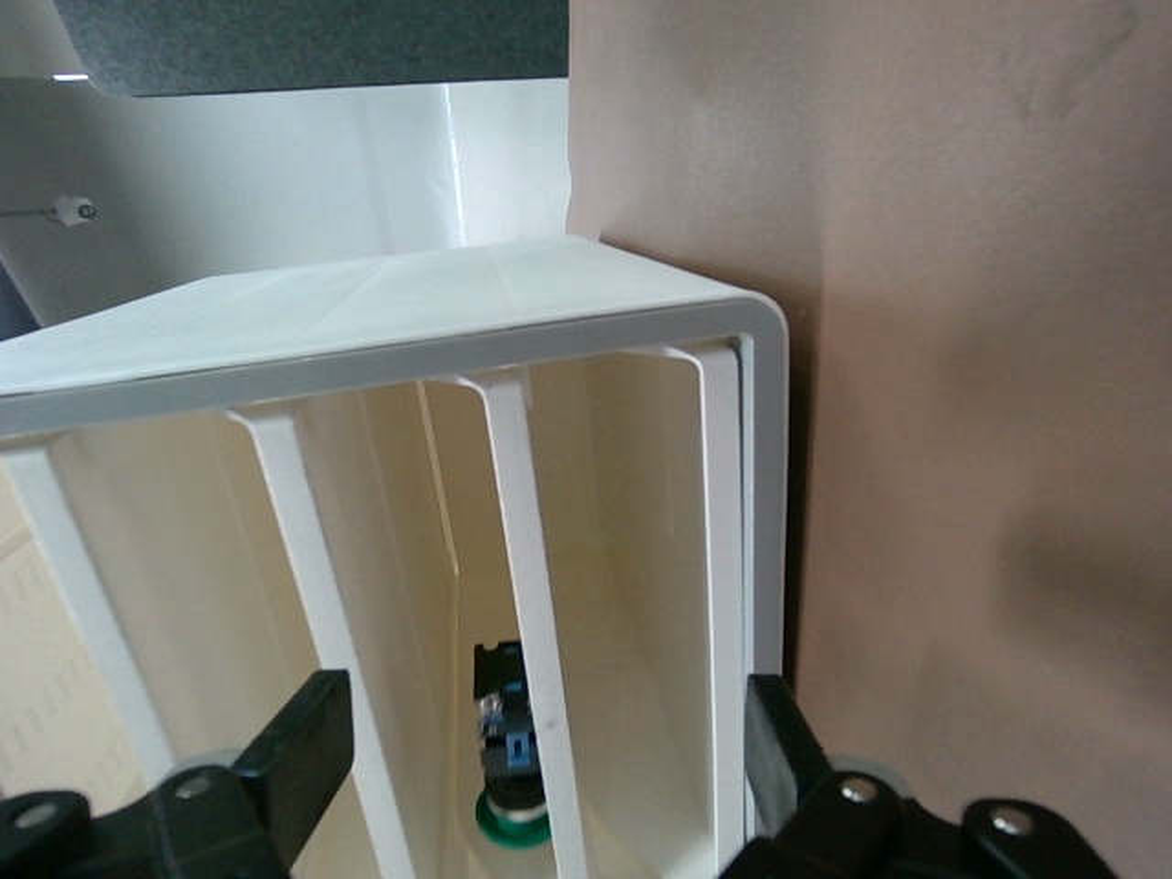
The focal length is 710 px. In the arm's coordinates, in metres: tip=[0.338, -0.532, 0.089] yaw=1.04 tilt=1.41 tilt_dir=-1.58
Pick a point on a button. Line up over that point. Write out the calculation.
Button: pixel (510, 779)
Where the gripper would land: (922, 648)
Offset right in the image ≈ -0.057 m
Offset up in the image ≈ -0.117 m
Image right, in the arm's axes = (cos(yaw), sin(yaw)) = (cos(1.04), sin(1.04)) = (0.506, 0.862)
Image up, in the arm's axes = (-sin(yaw), cos(yaw)) = (-0.862, 0.506)
Move = offset right × image right + offset up × image up = -0.057 × (0.506, 0.862) + (-0.117) × (-0.862, 0.506) = (0.072, -0.108) m
New position = tip + move = (0.338, -0.532) + (0.072, -0.108) = (0.410, -0.640) m
Length of the move = √(0.072² + (-0.108)²) = 0.130 m
Lined up to begin with (within 0.02 m)? 0.130 ≥ 0.02, so no
